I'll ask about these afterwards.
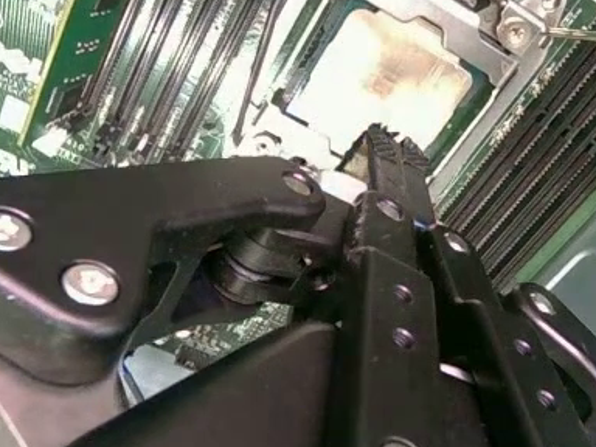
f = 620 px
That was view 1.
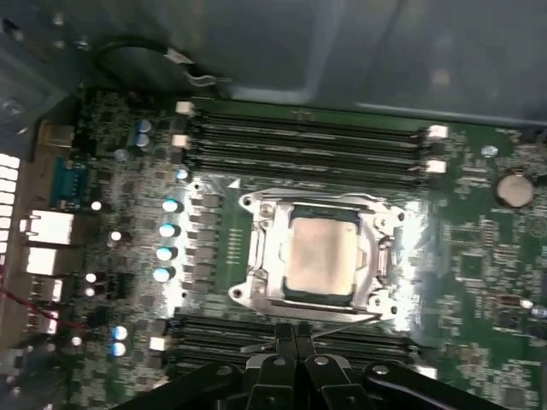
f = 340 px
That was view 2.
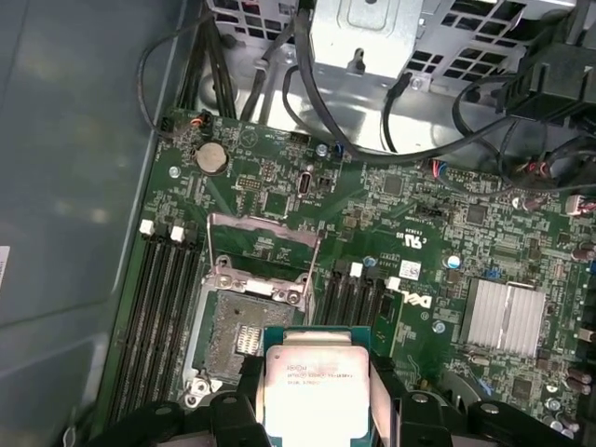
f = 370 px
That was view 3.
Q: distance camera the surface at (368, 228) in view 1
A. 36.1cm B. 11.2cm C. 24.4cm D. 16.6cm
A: B. 11.2cm
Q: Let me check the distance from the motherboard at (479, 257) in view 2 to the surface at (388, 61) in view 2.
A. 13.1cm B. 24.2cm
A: A. 13.1cm
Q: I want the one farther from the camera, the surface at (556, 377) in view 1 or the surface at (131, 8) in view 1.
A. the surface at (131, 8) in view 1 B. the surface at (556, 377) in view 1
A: A. the surface at (131, 8) in view 1
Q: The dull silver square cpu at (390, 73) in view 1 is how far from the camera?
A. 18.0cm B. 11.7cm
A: A. 18.0cm
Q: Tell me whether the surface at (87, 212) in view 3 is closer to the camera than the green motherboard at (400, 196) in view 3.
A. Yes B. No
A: A. Yes
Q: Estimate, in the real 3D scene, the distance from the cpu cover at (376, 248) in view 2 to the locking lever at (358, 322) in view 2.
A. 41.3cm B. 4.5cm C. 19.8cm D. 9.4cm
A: B. 4.5cm
